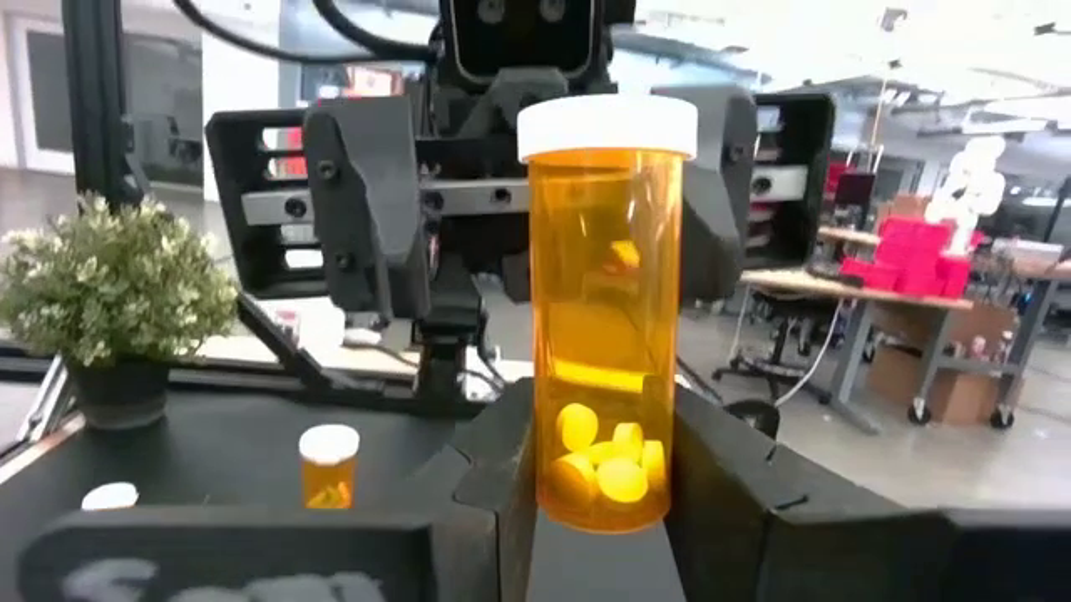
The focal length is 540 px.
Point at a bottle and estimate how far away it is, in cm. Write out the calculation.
Position in the image: (604, 142)
Edges: (607, 96), (607, 532)
Size in pixels = 532 - 96 = 436 px
Real size ≈ 6.4 cm
Distance = focal length * real size / size in pixels = 540 * 6.4 / 436 = 7.9 cm
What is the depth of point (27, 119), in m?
4.60
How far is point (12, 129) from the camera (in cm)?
459.9
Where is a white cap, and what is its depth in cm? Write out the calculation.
Position in the image: (648, 122)
Edges: (517, 128), (696, 125)
Size in pixels = sqrt((696 - 517)^2 + (128 - 125)^2) = 179 px
Real size ≈ 2.7 cm
Distance = focal length * real size / size in pixels = 540 * 2.7 / 179 = 8.1 cm
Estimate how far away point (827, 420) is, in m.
3.01
